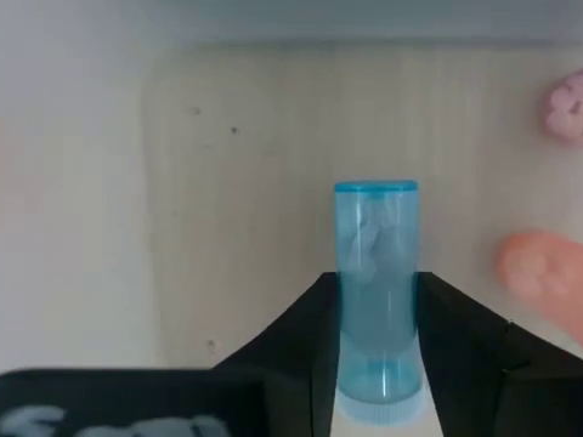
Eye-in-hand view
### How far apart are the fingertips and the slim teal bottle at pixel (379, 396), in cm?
2.8 centimeters

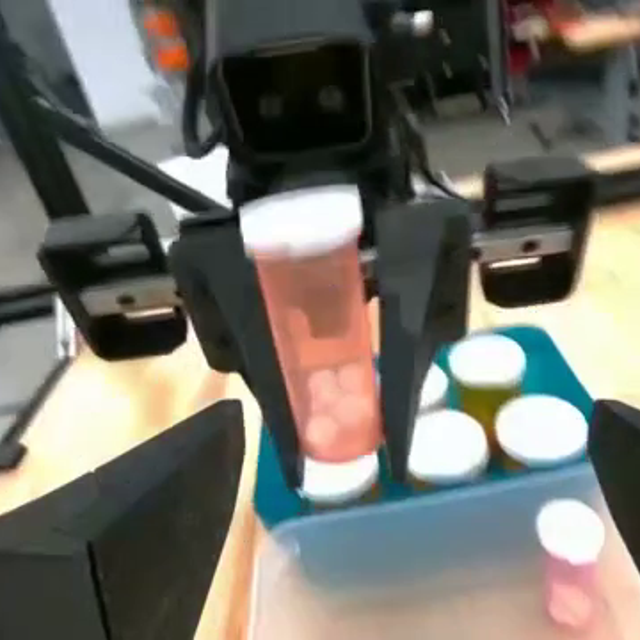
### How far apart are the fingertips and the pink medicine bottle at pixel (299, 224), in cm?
4.5 centimeters

